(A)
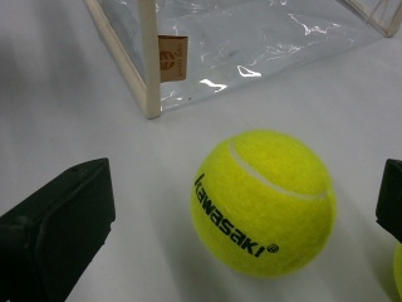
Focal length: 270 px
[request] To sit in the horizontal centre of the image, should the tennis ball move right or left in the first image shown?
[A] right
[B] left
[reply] [B]
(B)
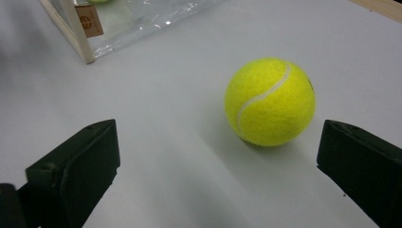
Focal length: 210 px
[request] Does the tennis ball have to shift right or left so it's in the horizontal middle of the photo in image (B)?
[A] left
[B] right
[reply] [A]
